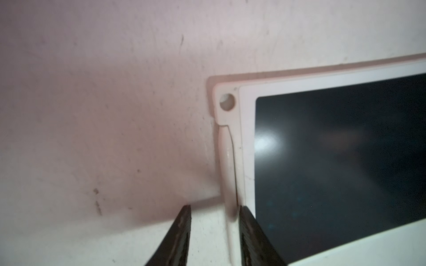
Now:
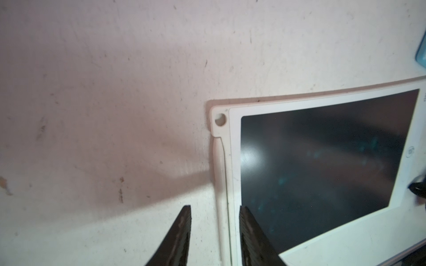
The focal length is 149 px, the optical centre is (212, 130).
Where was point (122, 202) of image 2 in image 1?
[100, 214]
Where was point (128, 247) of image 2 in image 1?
[117, 256]
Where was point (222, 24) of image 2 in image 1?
out of view
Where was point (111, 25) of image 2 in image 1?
out of view
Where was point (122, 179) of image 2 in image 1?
[96, 191]
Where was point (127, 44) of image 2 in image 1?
[71, 22]
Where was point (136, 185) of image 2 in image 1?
[114, 195]
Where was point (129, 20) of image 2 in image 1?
out of view
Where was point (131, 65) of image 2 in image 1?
[81, 51]
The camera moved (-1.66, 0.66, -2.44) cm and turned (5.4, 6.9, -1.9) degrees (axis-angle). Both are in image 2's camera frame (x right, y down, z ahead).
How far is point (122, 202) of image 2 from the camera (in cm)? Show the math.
Same point in image 1: (100, 214)
Lens distortion: small, but non-square pixels can throw off triangulation
Depth: about 9.9 cm
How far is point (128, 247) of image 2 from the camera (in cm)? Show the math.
Same point in image 1: (117, 256)
Lens distortion: small, but non-square pixels can throw off triangulation
Depth: about 10.8 cm
